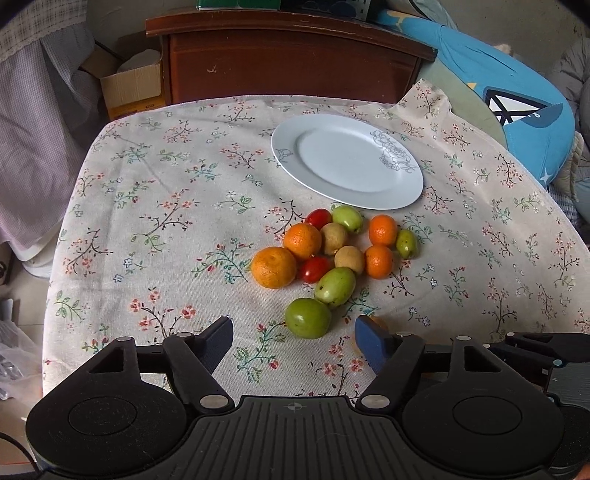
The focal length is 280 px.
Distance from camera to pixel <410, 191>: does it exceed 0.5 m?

no

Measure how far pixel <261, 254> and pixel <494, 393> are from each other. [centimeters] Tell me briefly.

The real-world distance between pixel <261, 254> and pixel <494, 393> is approximately 18 cm.

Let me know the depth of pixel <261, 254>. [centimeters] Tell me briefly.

Relative to the camera, pixel <261, 254> sits at a depth of 21 cm.

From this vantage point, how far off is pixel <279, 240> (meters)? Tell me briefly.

The z-distance from the camera to pixel <279, 240> is 0.25 m.

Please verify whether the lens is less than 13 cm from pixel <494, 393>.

yes

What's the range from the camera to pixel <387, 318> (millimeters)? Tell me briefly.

The estimated depth of pixel <387, 318> from the camera is 216 mm.

